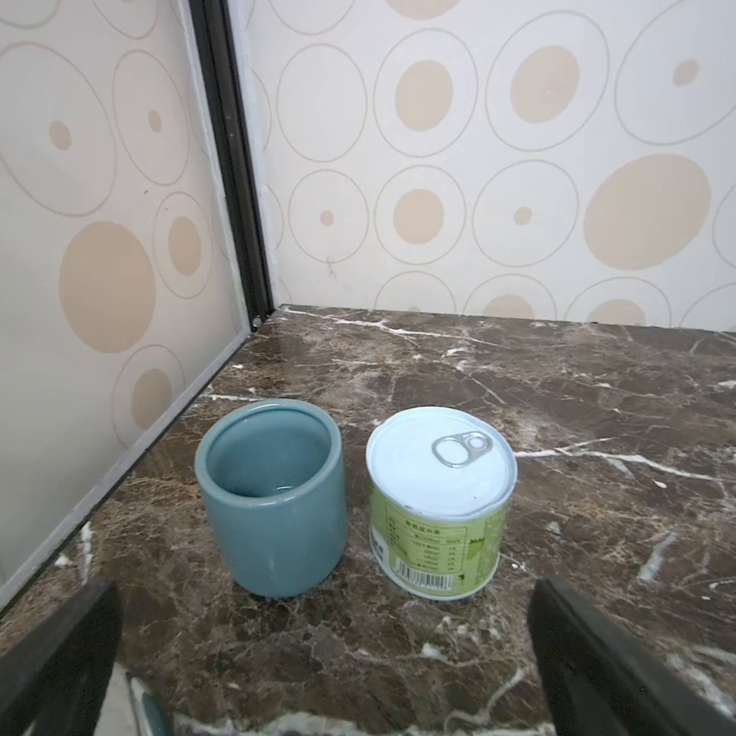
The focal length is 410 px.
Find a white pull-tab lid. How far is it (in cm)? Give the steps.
Position in the image: (441, 503)
Edge pixels: (367, 463), (515, 463)
Apparent span = 515 - 367 = 148 px
Actual span ~ 7.4 cm
Distance = focal length * actual span / apparent span = 410 * 7.4 / 148 = 20.5 cm
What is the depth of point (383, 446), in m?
0.22
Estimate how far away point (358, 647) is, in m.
0.20
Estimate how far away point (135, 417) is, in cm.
39.6
